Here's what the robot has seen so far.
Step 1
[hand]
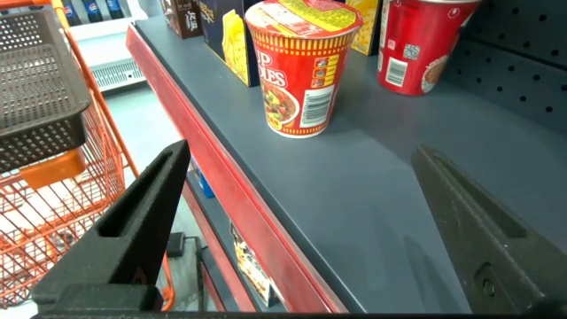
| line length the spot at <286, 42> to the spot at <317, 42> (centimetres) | 2.4 |
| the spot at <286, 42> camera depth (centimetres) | 22.2 |
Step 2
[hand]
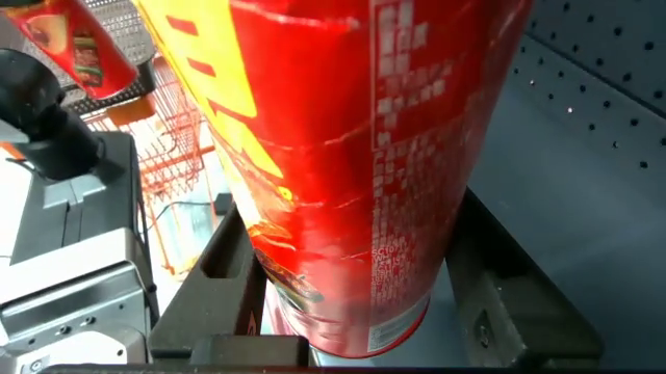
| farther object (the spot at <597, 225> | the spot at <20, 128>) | spot at <20, 128> |
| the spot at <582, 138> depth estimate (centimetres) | 32.0 |
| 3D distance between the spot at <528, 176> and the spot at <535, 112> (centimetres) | 8.8 |
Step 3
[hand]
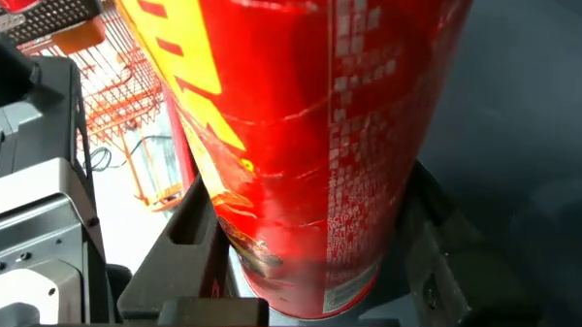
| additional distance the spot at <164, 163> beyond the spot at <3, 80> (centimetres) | 93.8 |
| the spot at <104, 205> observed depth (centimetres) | 123.1 |
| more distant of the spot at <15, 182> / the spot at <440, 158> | spot at <15, 182> |
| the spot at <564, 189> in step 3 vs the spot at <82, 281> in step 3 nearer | spot at <564, 189> in step 3 |
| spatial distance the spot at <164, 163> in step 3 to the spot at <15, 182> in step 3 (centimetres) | 100.3 |
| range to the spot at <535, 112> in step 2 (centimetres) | 35.6 |
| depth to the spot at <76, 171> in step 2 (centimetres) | 46.6 |
